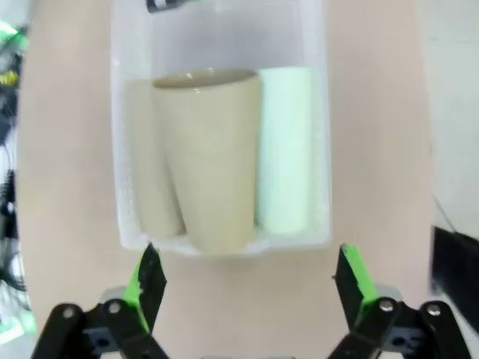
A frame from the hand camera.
(1) Sanity check: how long is the mint green cup seen at 283,161 really? Roughly is fine.
Solution: roughly 16 cm
(2) Can you estimate how far the mint green cup seen at 283,161 is from the top tan cup seen at 212,157? Roughly is fine.
Solution: roughly 7 cm
